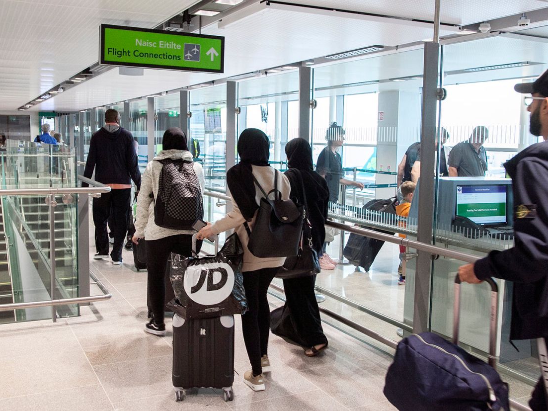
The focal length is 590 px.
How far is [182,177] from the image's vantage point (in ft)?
12.6

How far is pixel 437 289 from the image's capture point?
3.75 metres

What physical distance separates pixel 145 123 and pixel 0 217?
184 inches

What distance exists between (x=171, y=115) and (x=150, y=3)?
253 inches

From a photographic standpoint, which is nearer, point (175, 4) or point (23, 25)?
point (175, 4)

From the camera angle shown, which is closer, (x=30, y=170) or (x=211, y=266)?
(x=211, y=266)

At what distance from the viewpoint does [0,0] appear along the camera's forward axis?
13.6 feet

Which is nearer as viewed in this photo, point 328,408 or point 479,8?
point 328,408

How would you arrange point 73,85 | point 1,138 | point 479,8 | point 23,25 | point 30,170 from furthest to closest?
point 1,138 → point 73,85 → point 30,170 → point 23,25 → point 479,8

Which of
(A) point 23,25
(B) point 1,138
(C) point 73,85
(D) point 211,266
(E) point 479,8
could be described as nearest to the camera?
(D) point 211,266

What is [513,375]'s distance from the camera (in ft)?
11.1

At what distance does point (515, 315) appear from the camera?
2.06 m

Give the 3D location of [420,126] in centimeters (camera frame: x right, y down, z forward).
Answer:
(93, -50, 376)

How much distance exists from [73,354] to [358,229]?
2098mm

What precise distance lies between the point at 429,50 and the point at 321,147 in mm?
1507

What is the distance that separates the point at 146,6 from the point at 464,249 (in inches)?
112

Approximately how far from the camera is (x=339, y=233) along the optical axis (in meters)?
4.62

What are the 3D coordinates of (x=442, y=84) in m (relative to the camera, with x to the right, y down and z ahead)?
(1.05, -0.76, 3.72)

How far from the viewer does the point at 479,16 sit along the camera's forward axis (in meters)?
4.25

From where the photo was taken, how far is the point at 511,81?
3536 millimetres

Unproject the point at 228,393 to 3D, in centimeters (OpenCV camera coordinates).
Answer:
(-25, 104, 324)

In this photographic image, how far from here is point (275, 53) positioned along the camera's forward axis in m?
6.11

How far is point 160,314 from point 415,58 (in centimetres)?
252
